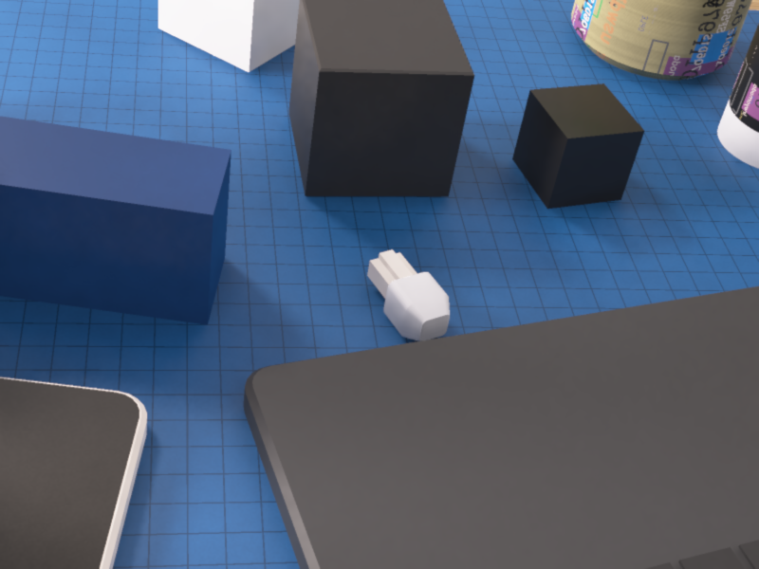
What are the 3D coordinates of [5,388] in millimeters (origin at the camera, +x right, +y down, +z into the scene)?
(-104, 29, 323)

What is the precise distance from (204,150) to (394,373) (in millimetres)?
91

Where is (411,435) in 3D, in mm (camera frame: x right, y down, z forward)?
(9, 42, 325)

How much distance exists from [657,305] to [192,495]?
0.541 ft

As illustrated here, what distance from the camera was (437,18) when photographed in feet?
1.381

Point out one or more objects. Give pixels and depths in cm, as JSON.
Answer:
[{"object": "cube", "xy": [378, 98], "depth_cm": 39.6}]

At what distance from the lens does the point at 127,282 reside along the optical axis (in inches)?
13.95

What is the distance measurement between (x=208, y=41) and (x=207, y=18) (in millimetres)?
10

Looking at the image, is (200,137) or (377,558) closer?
(377,558)

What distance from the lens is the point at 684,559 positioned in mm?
304

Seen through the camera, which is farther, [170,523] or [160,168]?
[160,168]

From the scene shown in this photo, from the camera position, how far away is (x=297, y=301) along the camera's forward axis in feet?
1.240

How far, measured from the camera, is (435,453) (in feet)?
1.054

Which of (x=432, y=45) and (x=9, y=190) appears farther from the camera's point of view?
(x=432, y=45)

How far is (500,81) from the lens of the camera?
49.9 cm

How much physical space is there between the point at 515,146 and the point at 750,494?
177mm

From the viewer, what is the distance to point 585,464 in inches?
12.83

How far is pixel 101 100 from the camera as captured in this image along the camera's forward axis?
448mm
